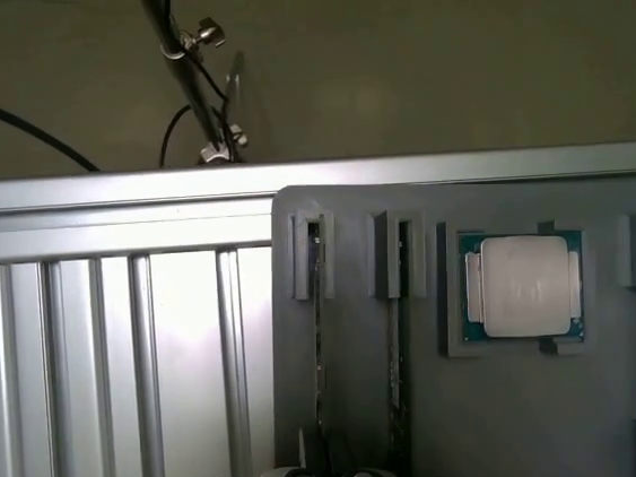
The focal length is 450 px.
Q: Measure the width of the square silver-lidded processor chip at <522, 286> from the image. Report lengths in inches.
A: I'd put it at 2.1 inches.
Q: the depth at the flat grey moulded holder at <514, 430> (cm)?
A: It's 19.5 centimeters away.
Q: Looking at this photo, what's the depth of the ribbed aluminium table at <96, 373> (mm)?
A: Depth: 201 millimeters.
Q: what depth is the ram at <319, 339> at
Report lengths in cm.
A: 18.6 centimeters, roughly.
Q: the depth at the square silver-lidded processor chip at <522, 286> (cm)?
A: Estimated at 18.3 centimeters.
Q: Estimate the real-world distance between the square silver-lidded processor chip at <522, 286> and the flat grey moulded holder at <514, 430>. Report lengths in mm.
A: About 65 millimeters apart.
